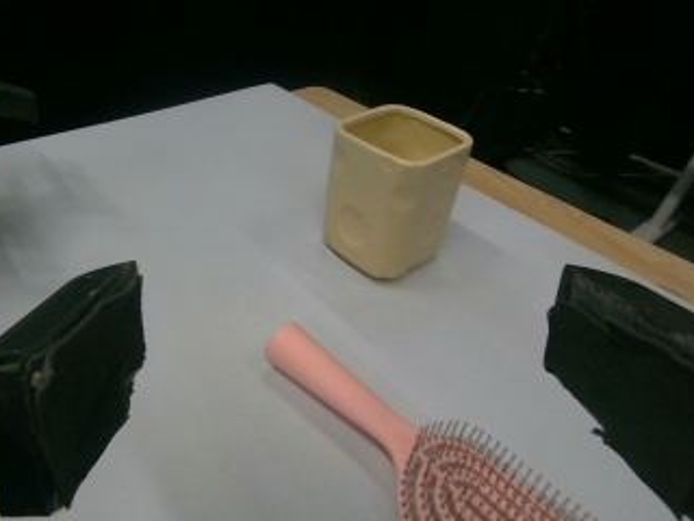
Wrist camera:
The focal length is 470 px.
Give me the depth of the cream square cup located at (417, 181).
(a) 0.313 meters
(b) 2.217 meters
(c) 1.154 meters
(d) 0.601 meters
(a)
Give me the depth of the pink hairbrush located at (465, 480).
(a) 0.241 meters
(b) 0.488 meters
(a)
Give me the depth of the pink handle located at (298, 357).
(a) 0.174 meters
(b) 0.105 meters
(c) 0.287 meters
(c)
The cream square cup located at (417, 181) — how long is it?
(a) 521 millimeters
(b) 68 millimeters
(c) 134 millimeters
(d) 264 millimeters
(c)
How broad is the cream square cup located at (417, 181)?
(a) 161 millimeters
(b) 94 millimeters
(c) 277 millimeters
(b)
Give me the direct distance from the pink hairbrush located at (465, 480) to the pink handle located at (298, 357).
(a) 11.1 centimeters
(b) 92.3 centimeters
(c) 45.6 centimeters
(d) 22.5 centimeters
(a)
